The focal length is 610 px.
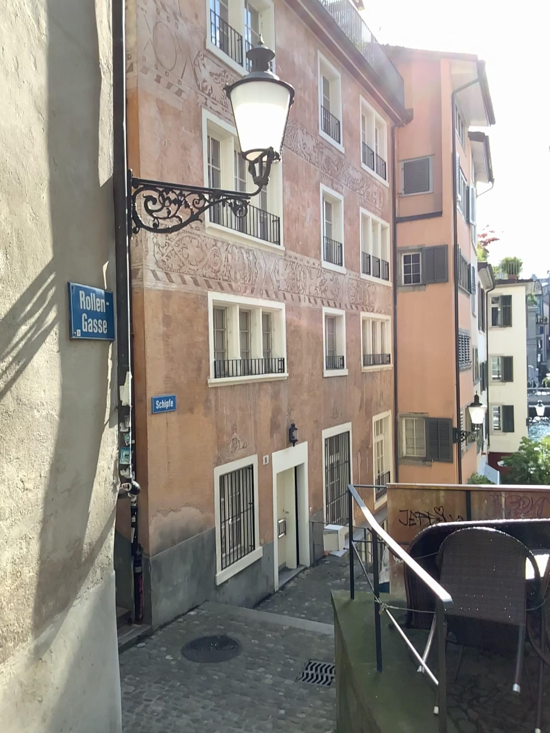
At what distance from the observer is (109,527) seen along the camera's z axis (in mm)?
3770

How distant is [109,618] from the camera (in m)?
3.78

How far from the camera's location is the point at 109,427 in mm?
3750

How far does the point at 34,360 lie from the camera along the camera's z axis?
9.58ft

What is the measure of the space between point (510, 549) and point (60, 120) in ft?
10.7

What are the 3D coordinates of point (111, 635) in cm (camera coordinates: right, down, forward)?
(-103, 170, 382)

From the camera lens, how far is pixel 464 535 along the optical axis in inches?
133

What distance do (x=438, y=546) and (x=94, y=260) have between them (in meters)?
2.58

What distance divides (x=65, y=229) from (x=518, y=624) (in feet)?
10.1

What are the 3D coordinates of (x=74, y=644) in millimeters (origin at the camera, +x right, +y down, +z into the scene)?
(-1113, 1546, 3371)

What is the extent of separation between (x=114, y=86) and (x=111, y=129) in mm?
257

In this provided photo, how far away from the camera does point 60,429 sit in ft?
10.4

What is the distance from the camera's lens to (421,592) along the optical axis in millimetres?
4180

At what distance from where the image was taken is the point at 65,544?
3.28 metres

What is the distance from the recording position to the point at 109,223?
3752 mm

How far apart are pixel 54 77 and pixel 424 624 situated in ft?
13.0

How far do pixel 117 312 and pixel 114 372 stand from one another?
1.23ft

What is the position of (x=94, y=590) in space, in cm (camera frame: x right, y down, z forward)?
(-108, 134, 362)
